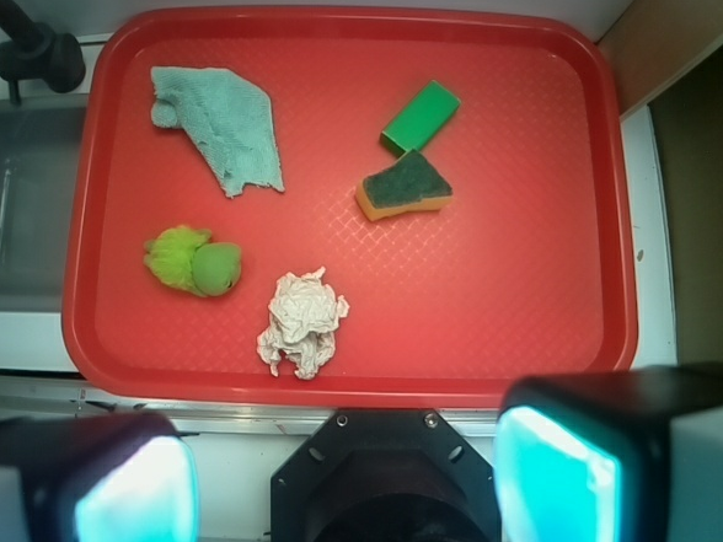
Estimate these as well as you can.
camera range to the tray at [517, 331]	28 cm
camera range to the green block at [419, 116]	29 cm
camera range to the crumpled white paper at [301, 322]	25 cm
